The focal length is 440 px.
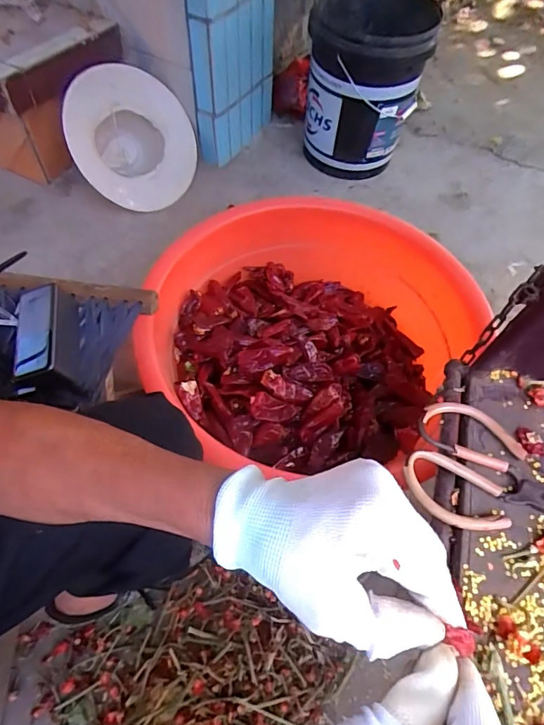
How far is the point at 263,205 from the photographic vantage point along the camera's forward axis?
2.820 feet

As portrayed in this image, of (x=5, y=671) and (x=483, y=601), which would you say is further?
(x=5, y=671)

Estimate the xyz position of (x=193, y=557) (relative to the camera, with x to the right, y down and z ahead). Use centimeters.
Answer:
(-12.3, 30.6, 69.2)

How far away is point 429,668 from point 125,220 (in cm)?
115.5

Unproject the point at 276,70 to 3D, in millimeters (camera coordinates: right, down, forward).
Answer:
(15, -990, 1498)

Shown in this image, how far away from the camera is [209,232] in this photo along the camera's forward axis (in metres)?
0.84

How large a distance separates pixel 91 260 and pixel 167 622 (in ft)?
2.48

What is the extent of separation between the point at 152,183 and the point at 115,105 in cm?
18.8

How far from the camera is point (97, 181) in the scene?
41.04 inches

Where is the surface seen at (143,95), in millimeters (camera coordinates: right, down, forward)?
(-325, -676, 1119)

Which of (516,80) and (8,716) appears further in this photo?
(516,80)

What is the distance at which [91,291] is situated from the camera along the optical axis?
598 millimetres

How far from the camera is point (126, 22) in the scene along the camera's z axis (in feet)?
3.63

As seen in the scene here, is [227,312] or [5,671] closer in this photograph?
[5,671]

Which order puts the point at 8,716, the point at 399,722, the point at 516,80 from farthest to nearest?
the point at 516,80
the point at 8,716
the point at 399,722

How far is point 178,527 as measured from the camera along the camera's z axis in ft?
0.86

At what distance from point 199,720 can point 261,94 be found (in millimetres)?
1425

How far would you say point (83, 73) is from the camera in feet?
3.29

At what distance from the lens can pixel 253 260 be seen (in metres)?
0.93

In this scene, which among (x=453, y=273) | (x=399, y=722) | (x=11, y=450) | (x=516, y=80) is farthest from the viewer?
(x=516, y=80)

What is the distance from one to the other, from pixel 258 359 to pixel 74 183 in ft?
2.69

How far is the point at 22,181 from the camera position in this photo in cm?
118.3

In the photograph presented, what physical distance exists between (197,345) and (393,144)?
0.85 meters
